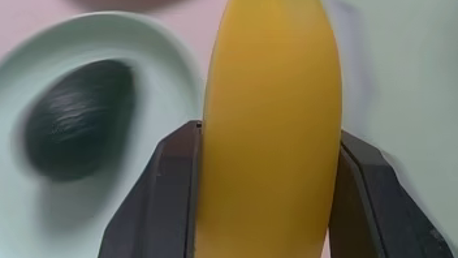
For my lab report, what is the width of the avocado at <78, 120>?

Looks like 8.1 centimetres.

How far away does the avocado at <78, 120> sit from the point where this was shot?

Roughly 30.8 centimetres from the viewpoint.

